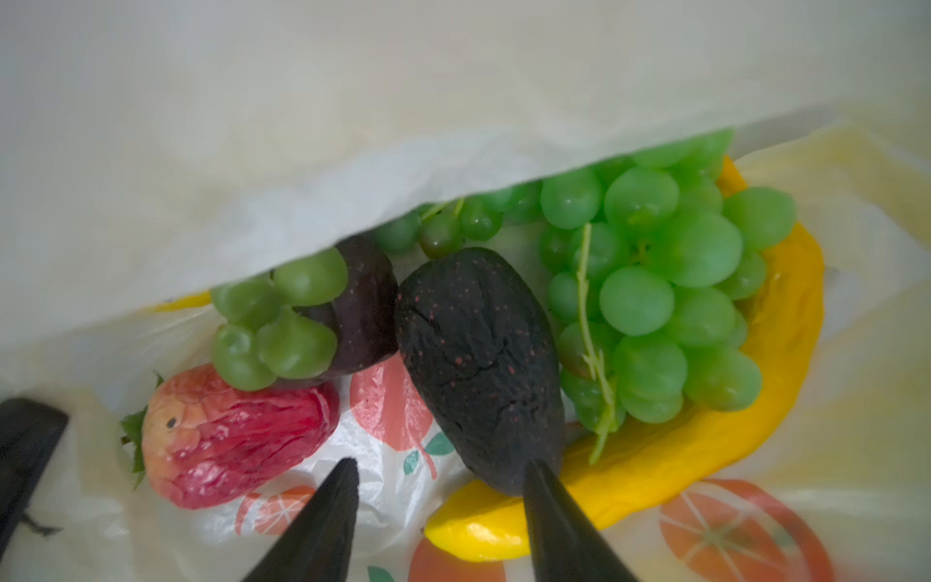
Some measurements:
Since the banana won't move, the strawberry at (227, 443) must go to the right in the image to meet it.
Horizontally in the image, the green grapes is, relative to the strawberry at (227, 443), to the right.
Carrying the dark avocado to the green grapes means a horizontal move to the right in the frame.
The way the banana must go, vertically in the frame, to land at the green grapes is up.
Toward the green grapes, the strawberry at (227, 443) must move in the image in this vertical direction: up.
